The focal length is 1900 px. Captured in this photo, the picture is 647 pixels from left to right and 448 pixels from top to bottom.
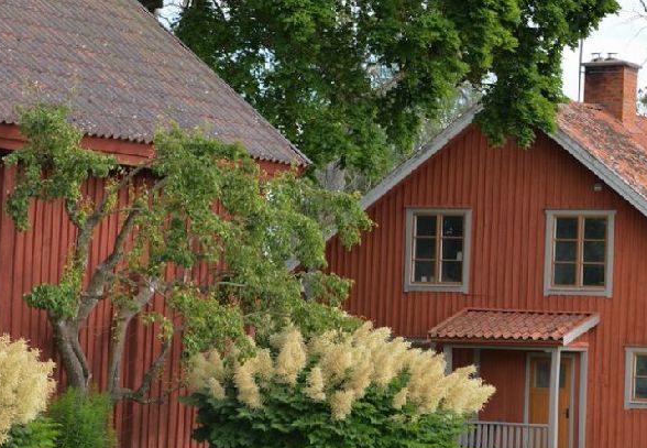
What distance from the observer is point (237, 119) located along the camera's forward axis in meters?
22.6

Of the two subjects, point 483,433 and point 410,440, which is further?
point 483,433

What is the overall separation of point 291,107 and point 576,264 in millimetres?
6963

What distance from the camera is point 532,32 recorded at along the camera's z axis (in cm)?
2924

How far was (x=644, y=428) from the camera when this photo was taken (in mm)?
31839

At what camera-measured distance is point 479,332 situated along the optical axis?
3202 centimetres

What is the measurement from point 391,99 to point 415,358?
9.12m

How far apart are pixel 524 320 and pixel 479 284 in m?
1.33

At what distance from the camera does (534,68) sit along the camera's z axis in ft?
96.6

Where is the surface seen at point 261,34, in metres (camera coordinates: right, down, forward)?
(-0.93, -2.84, 28.66)

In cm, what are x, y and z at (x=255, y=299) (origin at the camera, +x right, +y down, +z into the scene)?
(-73, 82, 2053)

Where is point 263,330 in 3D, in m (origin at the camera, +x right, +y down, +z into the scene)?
(-0.64, 1.14, 20.27)

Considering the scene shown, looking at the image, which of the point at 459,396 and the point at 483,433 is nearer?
the point at 459,396

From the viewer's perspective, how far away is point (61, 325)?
63.9 feet

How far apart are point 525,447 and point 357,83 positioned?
741cm

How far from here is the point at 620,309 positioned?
32.2 m

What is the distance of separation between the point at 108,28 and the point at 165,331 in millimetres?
4789

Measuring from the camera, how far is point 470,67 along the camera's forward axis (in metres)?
27.9

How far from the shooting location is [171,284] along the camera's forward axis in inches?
779

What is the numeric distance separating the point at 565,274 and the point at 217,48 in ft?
25.2

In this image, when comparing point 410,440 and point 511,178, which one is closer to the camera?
point 410,440
